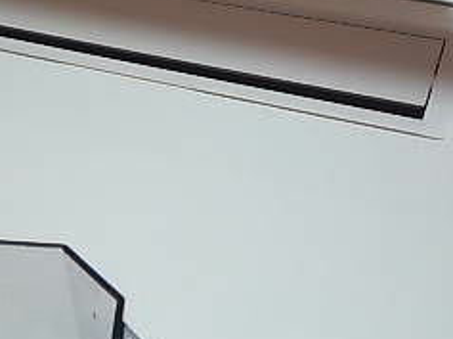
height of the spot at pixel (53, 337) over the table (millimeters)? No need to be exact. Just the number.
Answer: 67
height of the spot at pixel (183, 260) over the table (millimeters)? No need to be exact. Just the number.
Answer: 0
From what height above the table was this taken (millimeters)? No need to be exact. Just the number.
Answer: 297
